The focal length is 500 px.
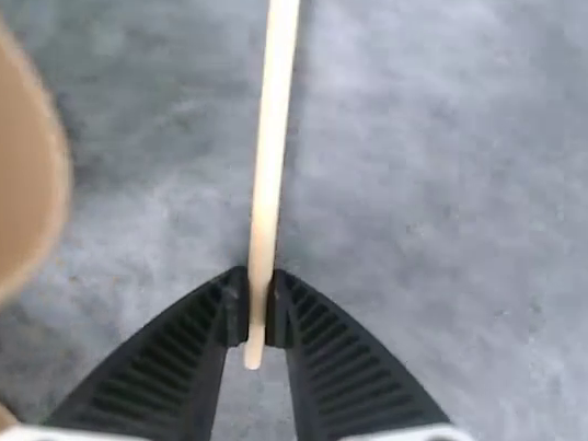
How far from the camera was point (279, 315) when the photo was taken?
114mm

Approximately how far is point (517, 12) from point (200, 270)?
9.1 cm

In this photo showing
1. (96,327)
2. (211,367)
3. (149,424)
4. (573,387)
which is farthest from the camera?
(573,387)

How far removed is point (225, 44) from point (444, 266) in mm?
76

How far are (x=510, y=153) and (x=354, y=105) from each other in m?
0.040

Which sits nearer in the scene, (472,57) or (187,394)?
(187,394)

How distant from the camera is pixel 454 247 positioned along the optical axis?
0.415 feet

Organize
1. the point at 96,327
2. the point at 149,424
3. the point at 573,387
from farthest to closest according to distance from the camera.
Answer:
the point at 573,387 → the point at 96,327 → the point at 149,424

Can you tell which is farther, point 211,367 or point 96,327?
point 96,327

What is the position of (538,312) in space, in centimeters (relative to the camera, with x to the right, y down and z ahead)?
(6.5, 2.5, 13.8)

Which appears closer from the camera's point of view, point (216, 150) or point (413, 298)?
point (216, 150)

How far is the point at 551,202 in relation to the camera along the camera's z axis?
0.409 ft

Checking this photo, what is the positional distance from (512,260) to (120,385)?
0.321ft

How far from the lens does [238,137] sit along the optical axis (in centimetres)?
10.9

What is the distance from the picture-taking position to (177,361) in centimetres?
9.5

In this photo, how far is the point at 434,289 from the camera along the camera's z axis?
131 mm

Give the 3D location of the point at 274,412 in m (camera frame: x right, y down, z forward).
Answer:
(-0.006, 0.053, 0.141)

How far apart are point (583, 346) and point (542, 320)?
0.017 metres

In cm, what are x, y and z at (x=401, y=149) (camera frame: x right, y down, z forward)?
(2.5, -1.6, 11.4)

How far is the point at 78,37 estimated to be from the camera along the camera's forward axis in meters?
0.096

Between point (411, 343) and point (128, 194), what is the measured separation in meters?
0.083

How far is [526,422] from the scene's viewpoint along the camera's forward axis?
0.505ft

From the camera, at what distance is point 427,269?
12.8cm
